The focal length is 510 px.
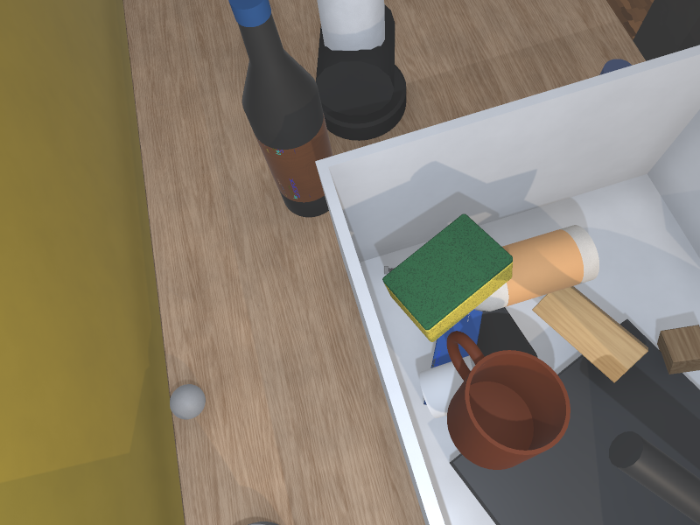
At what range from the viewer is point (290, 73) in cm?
46.2

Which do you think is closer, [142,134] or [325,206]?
[325,206]

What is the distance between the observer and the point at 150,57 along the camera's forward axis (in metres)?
0.793

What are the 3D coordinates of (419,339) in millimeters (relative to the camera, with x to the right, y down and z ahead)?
(79, 88, 583)

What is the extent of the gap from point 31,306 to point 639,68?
54.7cm

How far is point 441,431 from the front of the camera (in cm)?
54.4

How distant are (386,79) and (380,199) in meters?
0.181

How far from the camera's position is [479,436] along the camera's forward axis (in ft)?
1.229

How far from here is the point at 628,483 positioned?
48.0 centimetres

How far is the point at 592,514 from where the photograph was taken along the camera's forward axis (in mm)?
473

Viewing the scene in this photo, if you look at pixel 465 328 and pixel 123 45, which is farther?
pixel 123 45

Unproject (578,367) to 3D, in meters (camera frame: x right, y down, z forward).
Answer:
(0.233, 0.108, 0.523)

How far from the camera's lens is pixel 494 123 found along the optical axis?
0.439m

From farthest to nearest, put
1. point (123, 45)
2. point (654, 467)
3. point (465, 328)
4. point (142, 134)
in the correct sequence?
point (123, 45) > point (142, 134) > point (465, 328) > point (654, 467)

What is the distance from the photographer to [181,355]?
606 mm

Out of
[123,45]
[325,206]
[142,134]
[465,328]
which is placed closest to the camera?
[465,328]

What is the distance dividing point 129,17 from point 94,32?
4.19 inches

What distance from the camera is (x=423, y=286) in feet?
1.361

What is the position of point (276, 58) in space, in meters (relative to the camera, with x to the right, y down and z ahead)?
(-0.064, -0.176, 0.442)

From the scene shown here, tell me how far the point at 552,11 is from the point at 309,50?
0.361 metres

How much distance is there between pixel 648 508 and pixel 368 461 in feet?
0.868

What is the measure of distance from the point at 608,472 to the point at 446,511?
159 millimetres

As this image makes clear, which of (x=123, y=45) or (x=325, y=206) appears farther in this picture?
(x=123, y=45)
